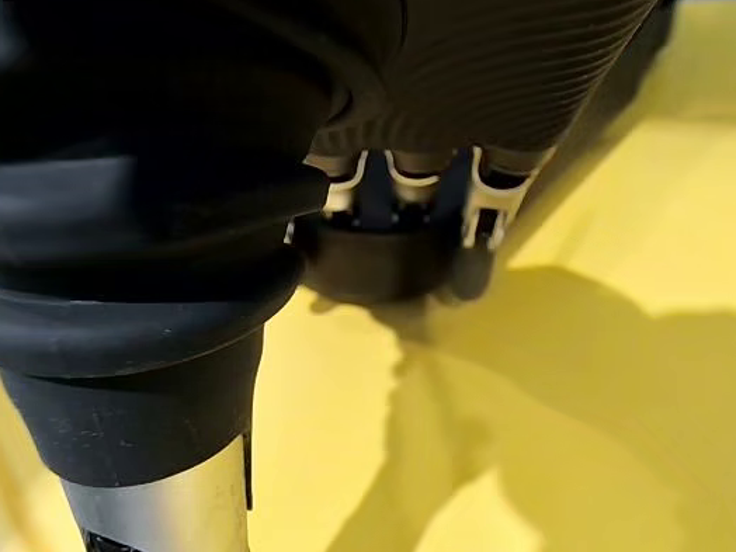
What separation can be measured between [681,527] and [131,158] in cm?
14.4

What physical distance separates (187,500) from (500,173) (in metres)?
0.103

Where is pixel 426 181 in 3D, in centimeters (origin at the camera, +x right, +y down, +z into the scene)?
(1.8, -2.9, 13.6)

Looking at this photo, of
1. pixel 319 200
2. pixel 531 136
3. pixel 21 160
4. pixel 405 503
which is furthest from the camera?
pixel 405 503

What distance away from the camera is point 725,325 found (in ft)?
0.476

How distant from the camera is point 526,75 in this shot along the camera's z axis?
7.0 cm

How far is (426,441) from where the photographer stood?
0.135 metres

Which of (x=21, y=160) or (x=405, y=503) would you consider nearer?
(x=21, y=160)

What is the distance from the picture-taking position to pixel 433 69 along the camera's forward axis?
0.218ft

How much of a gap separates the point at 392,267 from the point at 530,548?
97mm

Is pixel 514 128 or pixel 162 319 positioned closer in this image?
pixel 162 319

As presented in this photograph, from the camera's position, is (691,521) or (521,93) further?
(691,521)

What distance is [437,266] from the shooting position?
0.543 ft

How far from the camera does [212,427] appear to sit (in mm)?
61

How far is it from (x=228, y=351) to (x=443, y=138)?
0.187 feet

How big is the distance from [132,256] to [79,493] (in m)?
0.042

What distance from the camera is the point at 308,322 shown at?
178 millimetres

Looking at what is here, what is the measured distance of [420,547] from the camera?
0.377ft

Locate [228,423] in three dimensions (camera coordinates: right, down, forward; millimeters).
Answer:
(-22, 23, 63)

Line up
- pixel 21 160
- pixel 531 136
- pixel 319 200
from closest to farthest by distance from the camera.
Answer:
pixel 21 160 < pixel 319 200 < pixel 531 136

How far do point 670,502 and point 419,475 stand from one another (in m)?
0.066

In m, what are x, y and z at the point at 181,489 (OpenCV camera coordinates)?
(-0.028, 0.033, 0.062)

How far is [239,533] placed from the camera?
0.075 meters
